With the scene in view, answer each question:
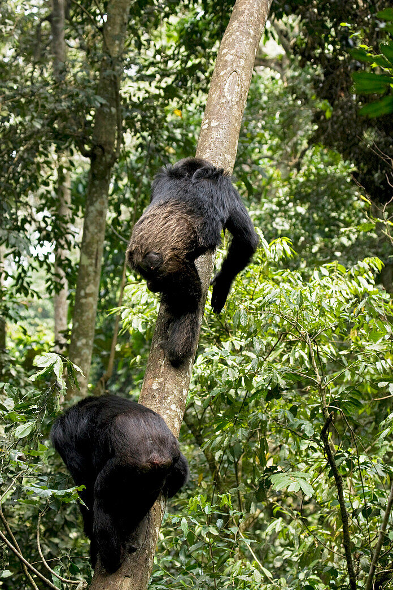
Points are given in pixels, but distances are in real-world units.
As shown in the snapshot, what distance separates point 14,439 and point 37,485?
398mm

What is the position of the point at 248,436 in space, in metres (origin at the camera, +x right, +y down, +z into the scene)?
(0.36, 0.98, 7.54)

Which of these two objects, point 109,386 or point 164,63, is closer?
point 164,63

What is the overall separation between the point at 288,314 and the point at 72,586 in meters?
2.24

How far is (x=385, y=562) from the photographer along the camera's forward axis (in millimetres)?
6880

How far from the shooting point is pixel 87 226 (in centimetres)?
1204

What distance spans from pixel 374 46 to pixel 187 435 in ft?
16.7

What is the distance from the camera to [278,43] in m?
16.9

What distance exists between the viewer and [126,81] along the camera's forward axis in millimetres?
13430

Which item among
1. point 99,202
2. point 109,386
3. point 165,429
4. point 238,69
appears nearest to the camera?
point 165,429

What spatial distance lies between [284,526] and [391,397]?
1251mm

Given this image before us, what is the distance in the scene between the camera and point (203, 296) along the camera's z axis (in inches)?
239

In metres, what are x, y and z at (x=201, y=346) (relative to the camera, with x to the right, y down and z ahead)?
(0.05, 0.45, 9.47)

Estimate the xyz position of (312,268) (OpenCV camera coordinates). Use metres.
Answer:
(1.69, -0.39, 15.76)

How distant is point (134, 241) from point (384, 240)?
11.4m

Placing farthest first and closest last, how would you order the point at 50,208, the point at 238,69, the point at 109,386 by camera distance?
1. the point at 109,386
2. the point at 50,208
3. the point at 238,69

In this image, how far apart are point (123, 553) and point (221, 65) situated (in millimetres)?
4273

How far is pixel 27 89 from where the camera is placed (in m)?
11.8

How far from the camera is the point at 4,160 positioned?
492 inches

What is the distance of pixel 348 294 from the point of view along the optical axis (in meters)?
8.21

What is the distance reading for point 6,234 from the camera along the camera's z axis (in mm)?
11138

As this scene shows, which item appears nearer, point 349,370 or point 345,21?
point 349,370

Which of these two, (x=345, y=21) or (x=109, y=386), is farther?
(x=109, y=386)
